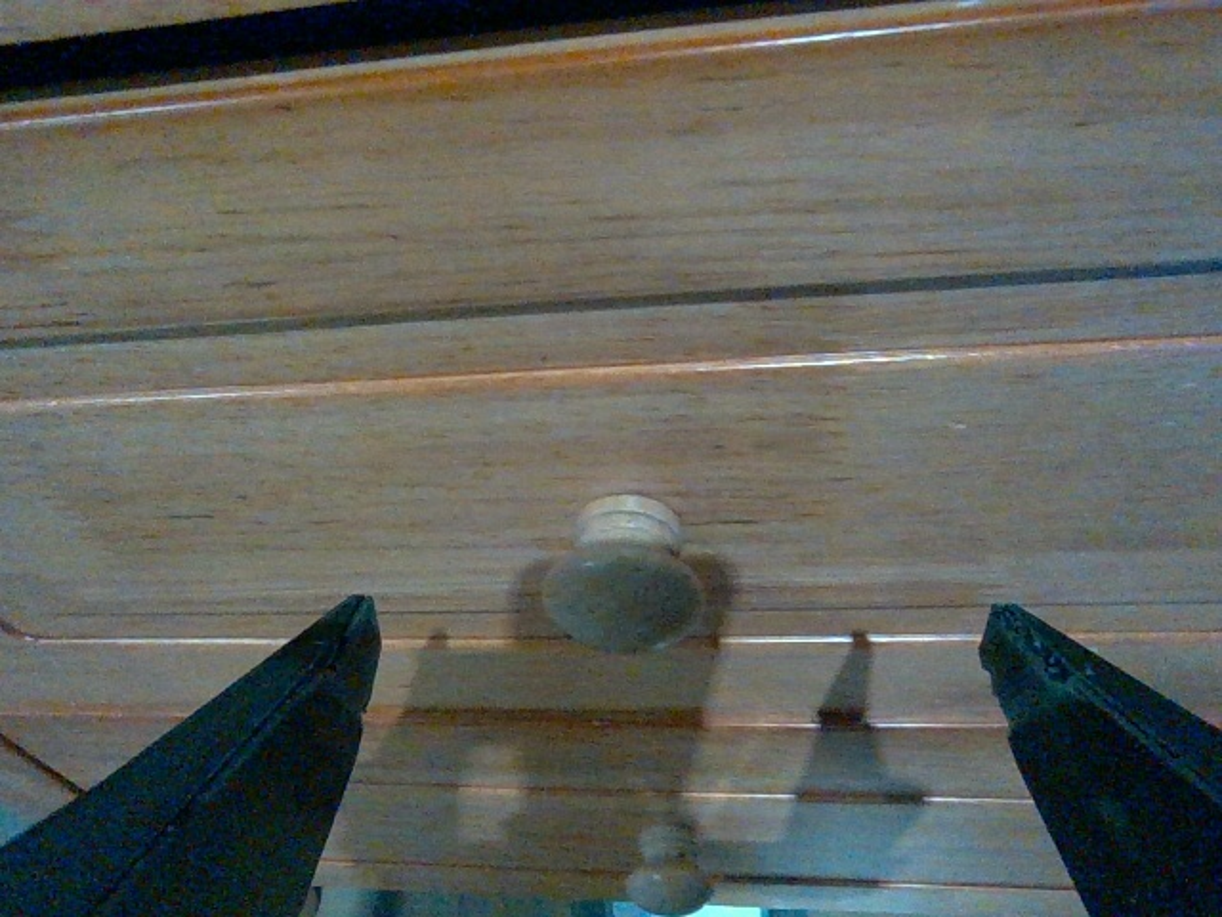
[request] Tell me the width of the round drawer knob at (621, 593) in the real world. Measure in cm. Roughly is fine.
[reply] 2 centimeters.
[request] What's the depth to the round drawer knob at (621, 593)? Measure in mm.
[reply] 112 millimeters.
